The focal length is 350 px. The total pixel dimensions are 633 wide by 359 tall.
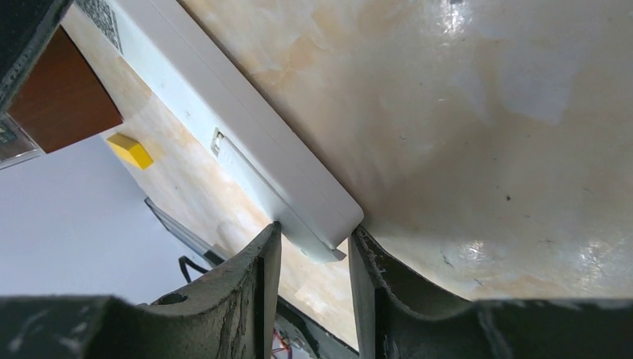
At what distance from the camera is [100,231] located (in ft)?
1.895

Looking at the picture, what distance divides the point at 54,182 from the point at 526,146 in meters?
0.620

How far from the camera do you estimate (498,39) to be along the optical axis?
0.064 metres

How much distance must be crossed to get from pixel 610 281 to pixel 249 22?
0.396 ft

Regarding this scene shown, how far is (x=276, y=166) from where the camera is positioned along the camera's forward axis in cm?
12.4

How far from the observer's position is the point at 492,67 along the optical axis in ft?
0.221

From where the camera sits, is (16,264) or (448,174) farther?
(16,264)

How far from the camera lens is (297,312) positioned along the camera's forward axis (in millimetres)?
343

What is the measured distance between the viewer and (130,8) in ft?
0.395

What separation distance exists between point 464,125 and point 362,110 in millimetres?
30

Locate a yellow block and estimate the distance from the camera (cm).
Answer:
[131,150], 34.1 cm

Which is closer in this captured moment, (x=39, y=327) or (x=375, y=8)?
(x=39, y=327)

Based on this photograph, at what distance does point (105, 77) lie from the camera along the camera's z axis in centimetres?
27.4

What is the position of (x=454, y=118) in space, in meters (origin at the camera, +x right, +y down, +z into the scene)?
(0.032, -0.014, 0.081)

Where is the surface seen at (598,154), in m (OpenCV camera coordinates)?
(0.053, -0.005, 0.064)

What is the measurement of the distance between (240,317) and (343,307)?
0.176 m

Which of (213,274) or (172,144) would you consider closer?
(213,274)

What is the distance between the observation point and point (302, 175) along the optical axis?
125 millimetres
